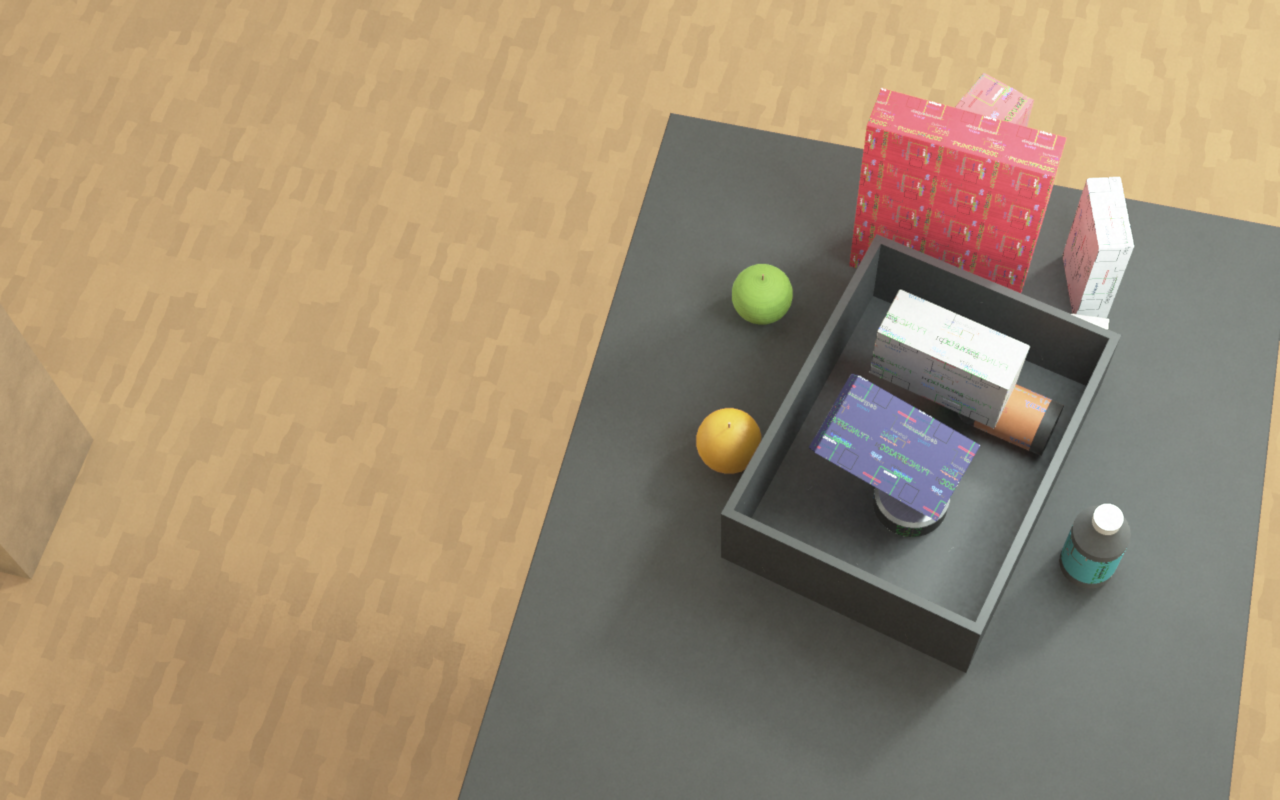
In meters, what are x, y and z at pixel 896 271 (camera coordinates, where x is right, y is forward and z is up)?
(0.302, 2.109, 0.151)

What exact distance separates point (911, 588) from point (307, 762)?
1149mm

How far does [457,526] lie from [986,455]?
110.1 cm

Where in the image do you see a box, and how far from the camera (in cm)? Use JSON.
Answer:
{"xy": [1097, 247], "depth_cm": 202.0}

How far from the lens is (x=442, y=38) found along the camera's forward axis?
3388 mm

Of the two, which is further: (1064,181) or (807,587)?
(1064,181)

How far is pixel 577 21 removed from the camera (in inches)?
133.67

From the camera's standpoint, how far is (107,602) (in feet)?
9.429

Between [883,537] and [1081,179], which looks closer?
[883,537]

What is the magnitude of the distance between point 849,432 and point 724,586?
231 millimetres

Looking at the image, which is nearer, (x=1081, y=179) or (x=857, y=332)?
(x=857, y=332)

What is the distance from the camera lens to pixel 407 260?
3.158 metres

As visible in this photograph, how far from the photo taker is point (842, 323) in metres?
2.063

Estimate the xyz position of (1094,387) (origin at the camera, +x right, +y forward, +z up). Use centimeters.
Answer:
(50.2, 197.8, 1.4)

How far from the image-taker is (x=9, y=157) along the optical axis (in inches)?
129.73

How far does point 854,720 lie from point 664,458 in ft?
1.240

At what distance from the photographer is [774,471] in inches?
81.04

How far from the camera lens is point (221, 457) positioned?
117.66 inches
